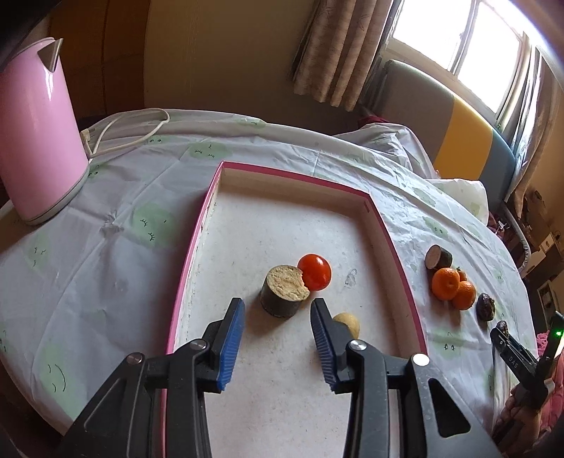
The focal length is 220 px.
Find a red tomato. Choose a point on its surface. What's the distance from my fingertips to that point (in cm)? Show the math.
Where the fingertips would meet: pixel (276, 302), depth: about 13.1 cm
Red tomato: pixel (314, 272), depth: about 16.6 cm
Forward = object depth - fingertip depth = 16.6 - 13.1 = 3.5 cm
Right of the fingertips: about 3.0 cm
Down from the fingertips: about -1.4 cm
Total distance = sqrt(forward^2 + right^2 + down^2) = sqrt(3.5^2 + 3.0^2 + (-1.4)^2) = 4.8 cm
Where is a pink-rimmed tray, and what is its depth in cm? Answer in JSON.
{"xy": [380, 252], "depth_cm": 21.9}
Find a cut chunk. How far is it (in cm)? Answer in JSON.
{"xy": [284, 294], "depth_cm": 14.5}
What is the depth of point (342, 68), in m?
0.687
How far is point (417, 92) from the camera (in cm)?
65.7
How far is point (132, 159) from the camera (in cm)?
24.7
